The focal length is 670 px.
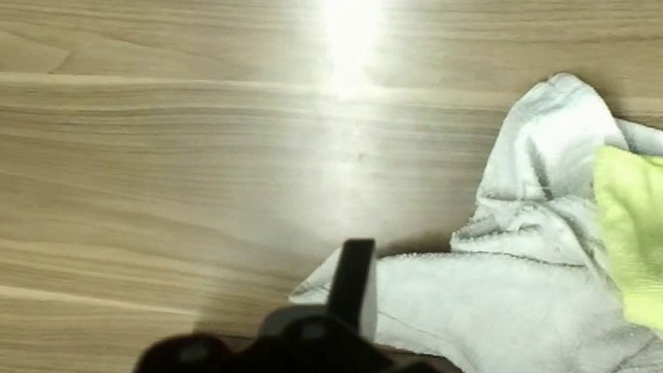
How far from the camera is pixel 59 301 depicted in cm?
58.5

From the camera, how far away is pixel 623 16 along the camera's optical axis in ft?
1.298

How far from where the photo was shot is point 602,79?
1.334 feet

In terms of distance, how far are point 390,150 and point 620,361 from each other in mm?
203

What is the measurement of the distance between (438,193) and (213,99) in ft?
0.585

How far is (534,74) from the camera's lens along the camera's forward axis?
0.421 meters

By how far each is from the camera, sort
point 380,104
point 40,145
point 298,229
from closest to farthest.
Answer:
point 380,104 → point 298,229 → point 40,145

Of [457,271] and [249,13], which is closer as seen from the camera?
[457,271]

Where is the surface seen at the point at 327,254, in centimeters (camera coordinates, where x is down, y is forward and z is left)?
(4.9, 49.7, 0.2)

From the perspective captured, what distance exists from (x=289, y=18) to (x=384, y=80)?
0.261 feet

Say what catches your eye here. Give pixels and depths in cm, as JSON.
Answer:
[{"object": "off-white cloth", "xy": [515, 291], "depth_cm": 40.8}, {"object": "bench", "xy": [144, 141], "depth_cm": 53.1}]

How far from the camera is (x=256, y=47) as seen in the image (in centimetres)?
48.6

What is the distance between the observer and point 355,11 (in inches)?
17.96

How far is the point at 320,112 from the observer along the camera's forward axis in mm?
479

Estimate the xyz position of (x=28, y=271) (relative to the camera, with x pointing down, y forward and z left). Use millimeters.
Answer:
(69, 590, 242)

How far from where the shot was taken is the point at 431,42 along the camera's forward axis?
0.441 metres

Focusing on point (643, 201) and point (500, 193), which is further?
point (500, 193)

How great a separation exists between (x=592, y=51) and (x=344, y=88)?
0.552 ft
